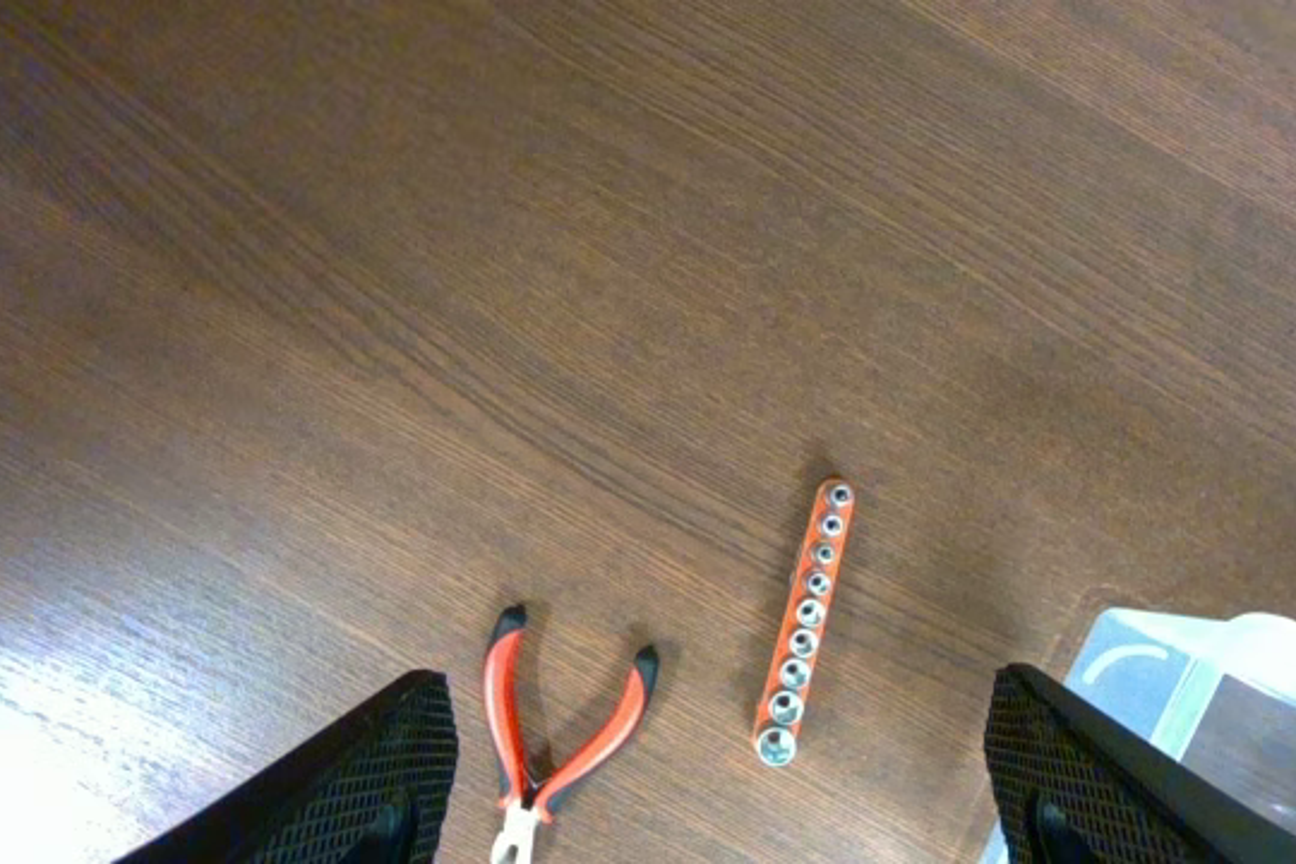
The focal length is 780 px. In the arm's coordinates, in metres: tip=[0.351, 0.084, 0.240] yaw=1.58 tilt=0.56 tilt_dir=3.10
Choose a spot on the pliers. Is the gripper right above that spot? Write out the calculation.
Pliers: pixel (529, 795)
Going straight down, the gripper lands at: (704, 567)
Offset right in the image: about -0.072 m
Offset up in the image: about -0.095 m
Image right, in the arm's axes = (cos(yaw), sin(yaw)) = (cos(1.58), sin(1.58)) = (-0.009, 1.000)
Image up, in the arm's axes = (-sin(yaw), cos(yaw)) = (-1.000, -0.009)
Move = offset right * image right + offset up * image up = -0.072 * (-0.009, 1.000) + (-0.095) * (-1.000, -0.009) = (0.096, -0.071) m
New position = tip + move = (0.351, 0.084) + (0.096, -0.071) = (0.447, 0.013) m
Length of the move = sqrt(0.096^2 + (-0.071)^2) = 0.119 m
Lined up (within 0.02 m)? 0.119 >= 0.02, so no
